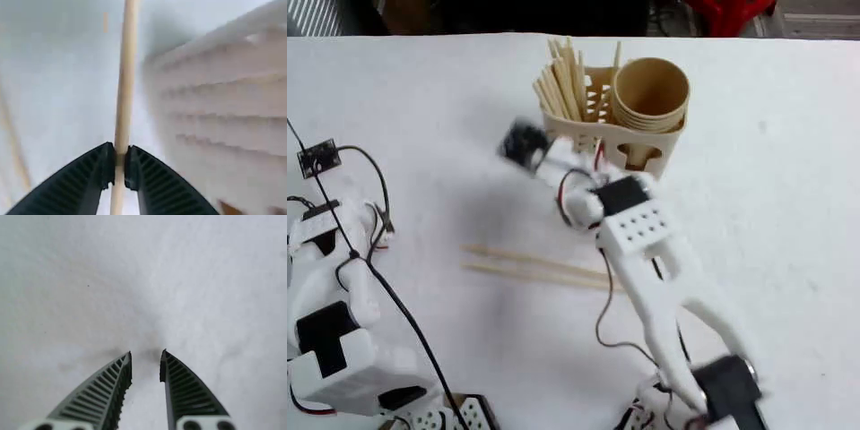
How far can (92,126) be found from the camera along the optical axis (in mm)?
203

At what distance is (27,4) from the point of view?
7.19 inches

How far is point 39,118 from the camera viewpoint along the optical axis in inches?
7.58

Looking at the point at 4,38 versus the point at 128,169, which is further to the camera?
the point at 4,38

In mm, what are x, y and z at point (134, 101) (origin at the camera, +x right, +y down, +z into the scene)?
(-7, -4, 211)

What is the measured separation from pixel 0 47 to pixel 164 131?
0.413ft

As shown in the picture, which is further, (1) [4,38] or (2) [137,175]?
(1) [4,38]

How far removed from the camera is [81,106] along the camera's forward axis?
20.0 centimetres

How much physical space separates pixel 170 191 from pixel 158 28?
13.9cm

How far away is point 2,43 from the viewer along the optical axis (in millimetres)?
181

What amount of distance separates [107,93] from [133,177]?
0.095 meters

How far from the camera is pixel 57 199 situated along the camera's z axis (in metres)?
0.095

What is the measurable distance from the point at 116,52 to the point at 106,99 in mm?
34

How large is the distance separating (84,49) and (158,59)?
0.177ft

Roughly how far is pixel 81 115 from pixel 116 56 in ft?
0.159

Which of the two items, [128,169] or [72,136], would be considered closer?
[128,169]

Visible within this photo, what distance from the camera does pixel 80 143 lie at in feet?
0.662

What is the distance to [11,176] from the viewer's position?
0.625 ft

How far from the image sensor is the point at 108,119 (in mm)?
206

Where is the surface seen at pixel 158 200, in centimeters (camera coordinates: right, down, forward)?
(0.5, 3.1, 9.6)

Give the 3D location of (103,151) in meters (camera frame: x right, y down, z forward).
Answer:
(-0.018, 0.020, 0.127)
